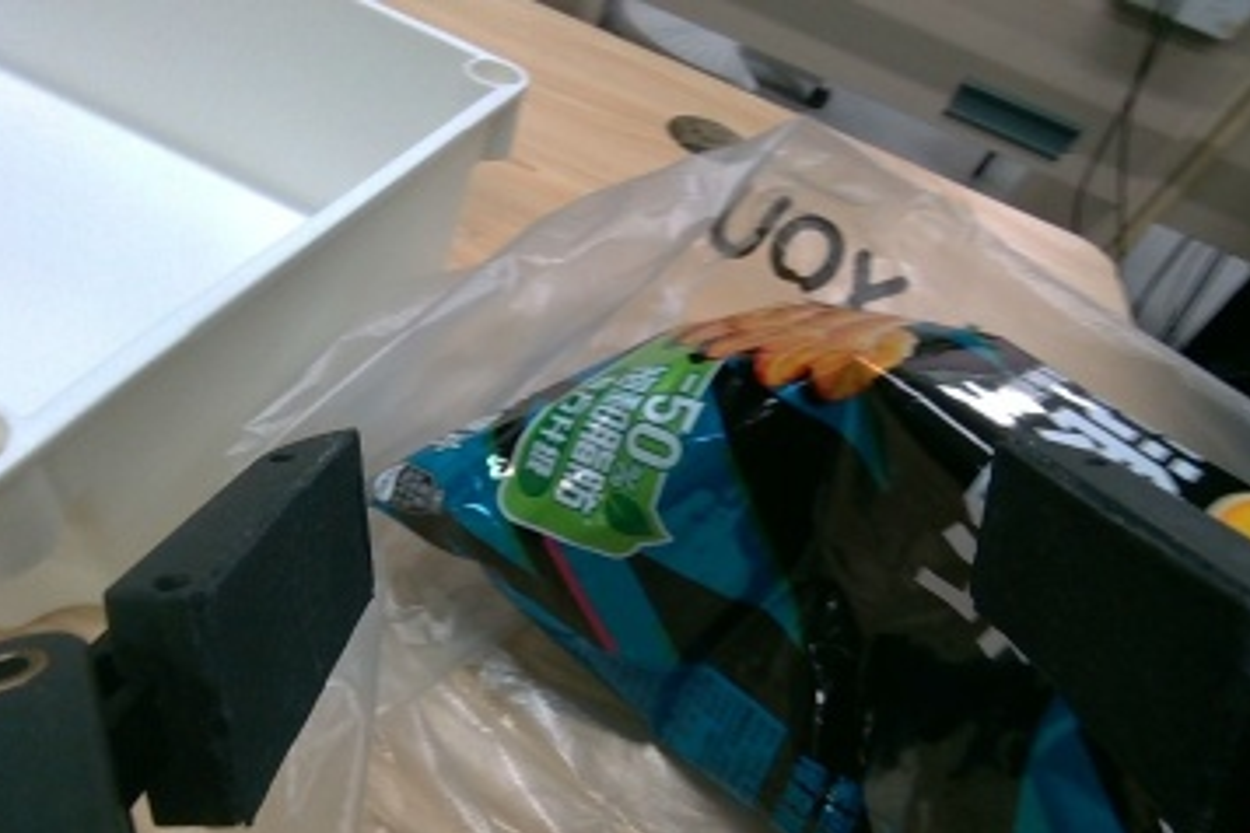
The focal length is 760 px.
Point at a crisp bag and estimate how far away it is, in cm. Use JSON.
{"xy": [712, 505], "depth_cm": 14.9}
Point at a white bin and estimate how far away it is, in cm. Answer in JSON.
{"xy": [166, 173], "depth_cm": 27.4}
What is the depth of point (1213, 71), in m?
1.192
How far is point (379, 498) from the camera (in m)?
0.170
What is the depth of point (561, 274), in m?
0.187
